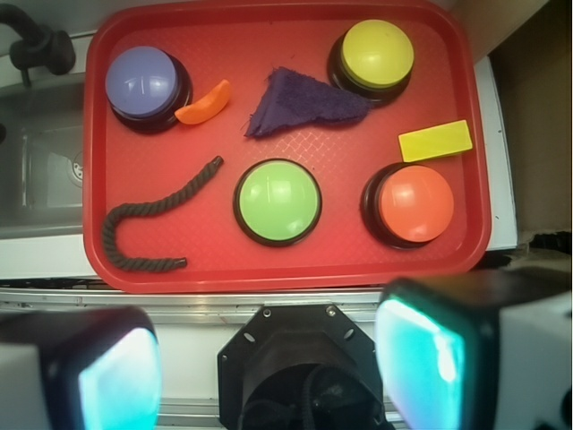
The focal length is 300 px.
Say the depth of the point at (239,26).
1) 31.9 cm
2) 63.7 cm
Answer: 1)
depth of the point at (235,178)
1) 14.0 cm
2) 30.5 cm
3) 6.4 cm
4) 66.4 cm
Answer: 2)
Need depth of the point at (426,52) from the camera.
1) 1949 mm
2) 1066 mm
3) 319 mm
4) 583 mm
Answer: 3)
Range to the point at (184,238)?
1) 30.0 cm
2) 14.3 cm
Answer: 1)
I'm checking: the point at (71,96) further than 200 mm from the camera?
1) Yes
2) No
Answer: 1)
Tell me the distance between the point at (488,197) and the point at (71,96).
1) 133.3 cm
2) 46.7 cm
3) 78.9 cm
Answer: 2)
